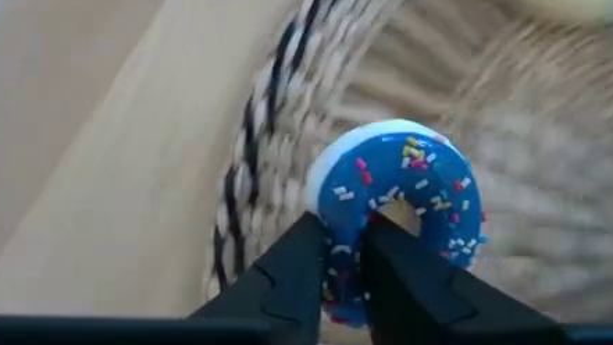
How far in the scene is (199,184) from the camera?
16.0cm

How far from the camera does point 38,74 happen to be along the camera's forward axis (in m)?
0.159

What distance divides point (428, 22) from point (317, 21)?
0.046 metres

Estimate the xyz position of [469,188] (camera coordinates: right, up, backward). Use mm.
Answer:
(38, -4, -107)

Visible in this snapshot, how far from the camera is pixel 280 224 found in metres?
0.156

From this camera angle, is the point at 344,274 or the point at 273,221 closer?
the point at 344,274

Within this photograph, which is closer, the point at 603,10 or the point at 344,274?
the point at 344,274

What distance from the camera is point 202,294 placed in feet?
0.499

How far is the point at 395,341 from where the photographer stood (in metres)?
0.079

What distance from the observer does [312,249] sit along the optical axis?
8.3cm

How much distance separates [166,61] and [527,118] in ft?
0.463

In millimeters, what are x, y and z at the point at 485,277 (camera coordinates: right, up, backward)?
(63, -37, -162)

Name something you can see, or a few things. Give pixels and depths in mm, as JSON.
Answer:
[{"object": "blue-iced donut", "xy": [399, 209], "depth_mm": 105}]

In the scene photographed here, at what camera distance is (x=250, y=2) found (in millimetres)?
177

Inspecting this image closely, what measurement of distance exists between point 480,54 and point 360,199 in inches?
4.50

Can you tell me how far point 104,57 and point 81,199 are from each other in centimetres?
5.3

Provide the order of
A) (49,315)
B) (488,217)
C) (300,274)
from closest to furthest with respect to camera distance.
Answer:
(300,274), (49,315), (488,217)

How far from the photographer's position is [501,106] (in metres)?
0.177
